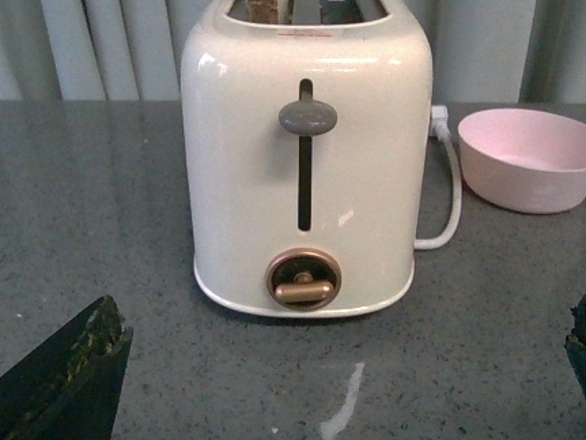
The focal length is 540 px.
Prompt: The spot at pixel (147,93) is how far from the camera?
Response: 62.0 cm

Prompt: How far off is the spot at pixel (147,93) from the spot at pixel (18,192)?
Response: 22.3 cm

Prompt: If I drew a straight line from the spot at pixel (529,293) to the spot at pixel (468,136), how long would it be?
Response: 16.8 cm

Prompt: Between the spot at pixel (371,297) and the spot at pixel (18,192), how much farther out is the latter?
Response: 14.2 cm

